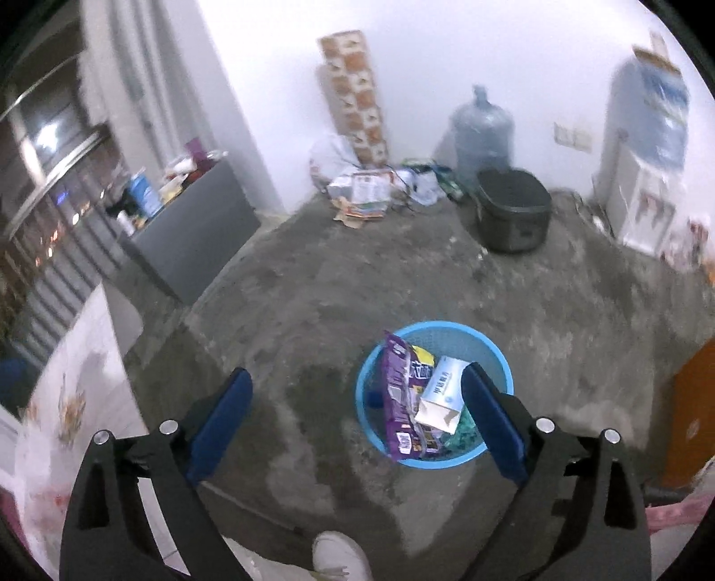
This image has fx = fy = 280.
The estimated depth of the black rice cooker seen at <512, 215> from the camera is 68.8 cm.
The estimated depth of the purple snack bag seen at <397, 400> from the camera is 38.9 cm.
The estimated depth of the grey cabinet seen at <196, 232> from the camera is 100.6 cm.
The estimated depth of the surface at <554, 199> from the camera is 94.6 cm.
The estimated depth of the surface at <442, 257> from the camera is 88.3 cm.
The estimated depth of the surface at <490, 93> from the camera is 83.2 cm.
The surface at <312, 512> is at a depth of 48.9 cm.
